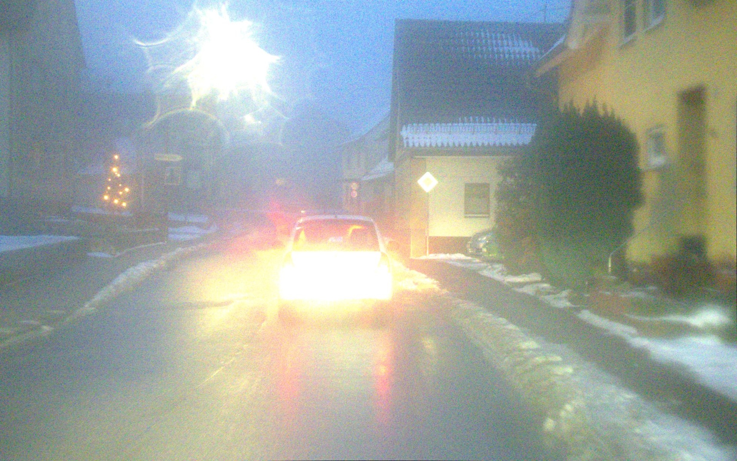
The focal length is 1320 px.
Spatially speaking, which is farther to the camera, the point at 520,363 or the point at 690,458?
the point at 520,363

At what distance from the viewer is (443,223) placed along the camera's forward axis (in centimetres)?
3748

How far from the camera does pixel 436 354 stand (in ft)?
123

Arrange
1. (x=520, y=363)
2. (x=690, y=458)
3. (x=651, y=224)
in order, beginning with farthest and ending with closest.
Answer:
(x=651, y=224)
(x=520, y=363)
(x=690, y=458)

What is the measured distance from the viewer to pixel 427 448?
8.29m

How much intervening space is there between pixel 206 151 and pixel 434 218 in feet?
60.0

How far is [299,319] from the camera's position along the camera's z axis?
17.1 m

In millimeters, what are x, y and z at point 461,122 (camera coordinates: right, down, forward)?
(2748, -2957, 37848)

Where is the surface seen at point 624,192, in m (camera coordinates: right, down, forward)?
(3.83, -0.49, 19.53)

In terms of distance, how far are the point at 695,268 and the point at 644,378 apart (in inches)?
226

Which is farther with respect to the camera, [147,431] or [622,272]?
[622,272]

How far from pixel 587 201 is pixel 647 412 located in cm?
1002

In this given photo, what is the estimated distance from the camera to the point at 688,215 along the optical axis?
1958cm

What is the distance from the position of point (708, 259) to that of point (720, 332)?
349 centimetres

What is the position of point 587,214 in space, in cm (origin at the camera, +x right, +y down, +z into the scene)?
(327, -16, 1944)

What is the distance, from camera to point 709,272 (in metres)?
17.1

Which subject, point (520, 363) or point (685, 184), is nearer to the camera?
point (520, 363)

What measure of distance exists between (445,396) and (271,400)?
27.1 metres

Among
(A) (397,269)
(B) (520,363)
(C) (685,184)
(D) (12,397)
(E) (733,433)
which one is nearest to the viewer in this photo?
(E) (733,433)

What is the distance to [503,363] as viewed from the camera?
13.1 metres

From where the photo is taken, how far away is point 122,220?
41.7 m

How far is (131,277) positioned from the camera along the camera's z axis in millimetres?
25423

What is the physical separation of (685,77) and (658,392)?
984 cm
